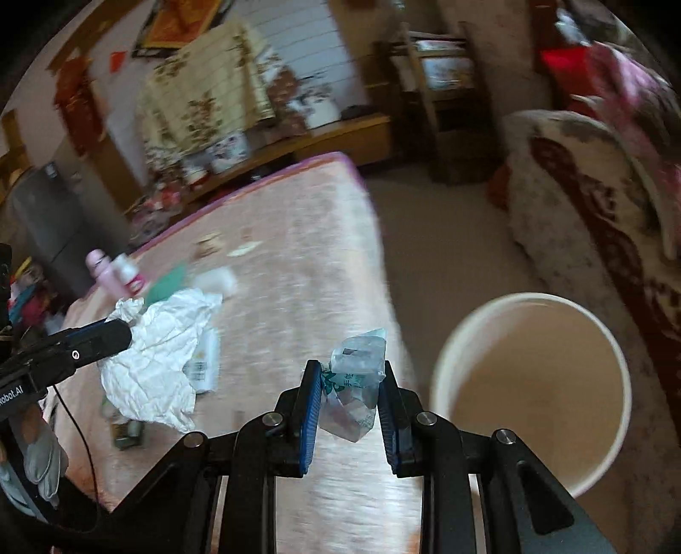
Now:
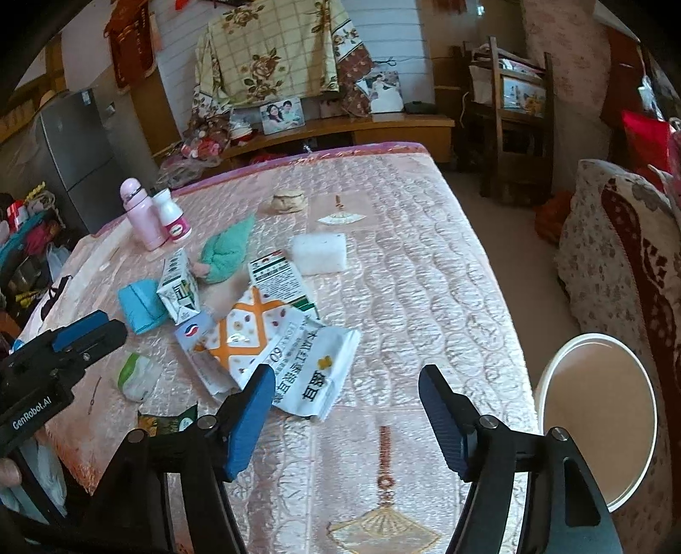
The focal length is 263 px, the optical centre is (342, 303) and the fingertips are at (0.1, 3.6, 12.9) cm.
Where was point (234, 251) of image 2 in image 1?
[165, 297]
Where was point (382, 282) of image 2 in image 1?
[260, 296]
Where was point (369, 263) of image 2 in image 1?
[255, 283]
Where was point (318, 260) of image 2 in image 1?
[211, 291]
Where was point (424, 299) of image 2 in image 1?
[288, 304]
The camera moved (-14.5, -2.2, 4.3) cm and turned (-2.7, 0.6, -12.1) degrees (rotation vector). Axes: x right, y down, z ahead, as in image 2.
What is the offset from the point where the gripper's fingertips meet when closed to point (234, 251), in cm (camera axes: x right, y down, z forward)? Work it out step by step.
In image 1: (165, 297)
Lens distortion: too large to triangulate
Depth by eye ≈ 31.0 cm
Right of the camera ≈ -13.7 cm
Down from the camera ≈ -6.6 cm
Offset = (right, down, depth) - fingertips = (-13.7, -6.6, 31.0) - (0.1, 3.6, 12.9) = (-13.8, -10.2, 18.1) cm
Between the fingers? no
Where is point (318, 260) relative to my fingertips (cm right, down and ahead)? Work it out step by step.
In image 1: (211, 291)
Lens distortion: too large to triangulate
Depth by eye ≈ 27.6 cm
Right of the camera = (x - centre x) × depth / focal length = (318 - 342) × 27.6 / 263 = -2.5 cm
Down from the camera = (y - centre y) × depth / focal length = (260 - 303) × 27.6 / 263 = -4.5 cm
Offset = (right, down, depth) - fingertips = (-2.5, -4.5, 27.6) - (0.1, 3.6, 12.9) = (-2.6, -8.1, 14.7) cm
Between the fingers? no
